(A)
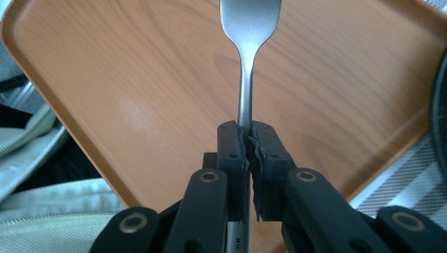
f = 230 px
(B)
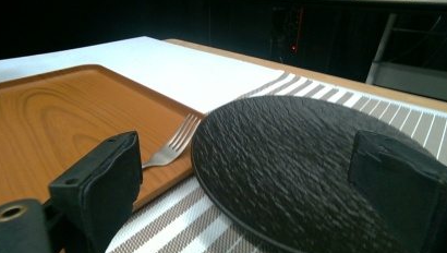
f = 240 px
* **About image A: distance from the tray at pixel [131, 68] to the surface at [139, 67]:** 0.9 centimeters
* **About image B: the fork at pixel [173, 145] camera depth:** 24.6 centimeters
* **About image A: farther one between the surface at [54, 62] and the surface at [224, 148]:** the surface at [54, 62]
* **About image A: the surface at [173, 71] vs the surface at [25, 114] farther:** the surface at [25, 114]
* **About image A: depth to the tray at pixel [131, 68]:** 22.3 centimeters
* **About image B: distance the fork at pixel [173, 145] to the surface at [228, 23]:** 145.4 centimeters
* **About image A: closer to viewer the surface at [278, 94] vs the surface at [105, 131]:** the surface at [278, 94]
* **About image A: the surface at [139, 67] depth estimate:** 22.1 centimeters
